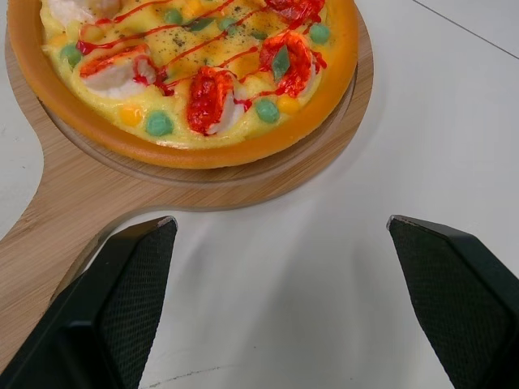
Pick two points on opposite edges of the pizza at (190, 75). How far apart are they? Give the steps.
Physical size ≈ 13.4 cm
Endpoints: (58, 75), (352, 75)
Size in the image = 352 − 58 = 294 px
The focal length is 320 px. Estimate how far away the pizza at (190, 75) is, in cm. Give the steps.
Distance = focal length × physical size / size in the image = 320 × 13.4 / 294 = 14.6 cm
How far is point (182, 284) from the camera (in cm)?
14.1
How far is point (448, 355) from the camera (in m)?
0.074
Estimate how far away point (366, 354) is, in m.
0.140
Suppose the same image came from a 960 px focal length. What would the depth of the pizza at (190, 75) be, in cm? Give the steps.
Distance = focal length × physical size / size in the image = 960 × 13.4 / 294 = 43.8 cm
